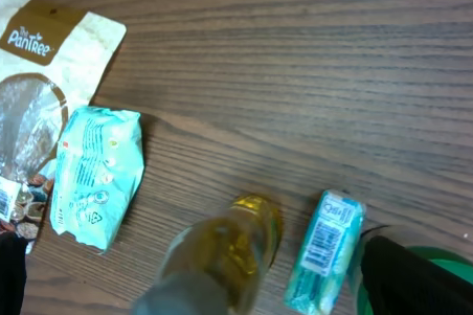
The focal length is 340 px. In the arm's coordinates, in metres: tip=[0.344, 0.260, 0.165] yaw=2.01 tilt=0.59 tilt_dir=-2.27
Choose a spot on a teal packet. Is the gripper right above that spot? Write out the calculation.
Teal packet: at (335, 226)
Spot straight below the gripper: (262, 195)
Error right in the image ≈ 0.046 m
Error up in the image ≈ -0.012 m
Image right, in the arm's axes = (cos(yaw), sin(yaw)) = (cos(2.01), sin(2.01)) = (-0.425, 0.905)
Image up, in the arm's axes = (-sin(yaw), cos(yaw)) = (-0.905, -0.425)
Move = error right × image right + error up × image up = 0.046 × (-0.425, 0.905) + (-0.012) × (-0.905, -0.425) = (-0.009, 0.047) m
Goal = tip + move = (0.344, 0.260) + (-0.009, 0.047) = (0.335, 0.307) m
Length of the move = √((-0.009)² + 0.047²) = 0.048 m
Lined up (within 0.02 m)? 0.048 ≥ 0.02, so no
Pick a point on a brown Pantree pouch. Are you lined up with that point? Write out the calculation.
Brown Pantree pouch: at (49, 44)
Spot straight below the gripper: (262, 195)
Error right in the image ≈ -0.185 m
Error up in the image ≈ 0.129 m
Image right, in the arm's axes = (cos(yaw), sin(yaw)) = (cos(2.01), sin(2.01)) = (-0.425, 0.905)
Image up, in the arm's axes = (-sin(yaw), cos(yaw)) = (-0.905, -0.425)
Move = error right × image right + error up × image up = -0.185 × (-0.425, 0.905) + 0.129 × (-0.905, -0.425) = (-0.038, -0.222) m
Goal = tip + move = (0.344, 0.260) + (-0.038, -0.222) = (0.306, 0.038) m
Length of the move = √((-0.038)² + (-0.222)²) = 0.225 m
Lined up (within 0.02 m)? 0.225 ≥ 0.02, so no
